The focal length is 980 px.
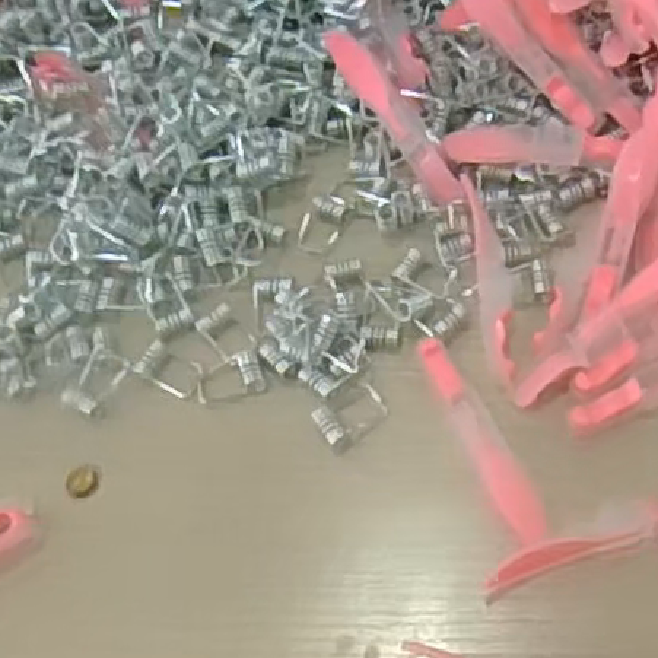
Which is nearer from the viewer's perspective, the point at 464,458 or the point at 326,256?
the point at 464,458

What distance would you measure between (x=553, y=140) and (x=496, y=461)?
12.7 cm

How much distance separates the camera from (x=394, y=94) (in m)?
0.368

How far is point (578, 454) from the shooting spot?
304 mm

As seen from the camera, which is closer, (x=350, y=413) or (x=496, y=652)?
(x=496, y=652)

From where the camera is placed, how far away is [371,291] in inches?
13.60

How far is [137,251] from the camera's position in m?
0.365

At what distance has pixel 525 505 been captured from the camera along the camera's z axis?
29.8 cm

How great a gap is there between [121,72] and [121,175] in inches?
2.38

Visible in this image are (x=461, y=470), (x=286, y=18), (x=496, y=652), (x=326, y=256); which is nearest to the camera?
(x=496, y=652)

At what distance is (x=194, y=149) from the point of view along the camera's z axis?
382 mm

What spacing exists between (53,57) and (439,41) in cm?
16.3

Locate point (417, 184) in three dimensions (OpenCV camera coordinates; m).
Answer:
(0.033, -0.054, 0.365)

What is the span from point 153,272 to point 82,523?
0.093 meters

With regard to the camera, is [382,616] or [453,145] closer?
[382,616]

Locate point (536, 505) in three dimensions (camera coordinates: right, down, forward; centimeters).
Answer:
(6.4, 5.5, 29.7)

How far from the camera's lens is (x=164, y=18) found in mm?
432

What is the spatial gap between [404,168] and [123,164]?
105 millimetres

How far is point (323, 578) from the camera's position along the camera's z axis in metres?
0.301

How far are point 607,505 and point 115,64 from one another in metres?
0.267

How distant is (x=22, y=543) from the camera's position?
1.046ft

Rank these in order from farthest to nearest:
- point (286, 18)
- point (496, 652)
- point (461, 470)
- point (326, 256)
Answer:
1. point (286, 18)
2. point (326, 256)
3. point (461, 470)
4. point (496, 652)

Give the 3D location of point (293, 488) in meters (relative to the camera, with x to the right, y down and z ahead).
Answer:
(-0.011, 0.052, 0.320)
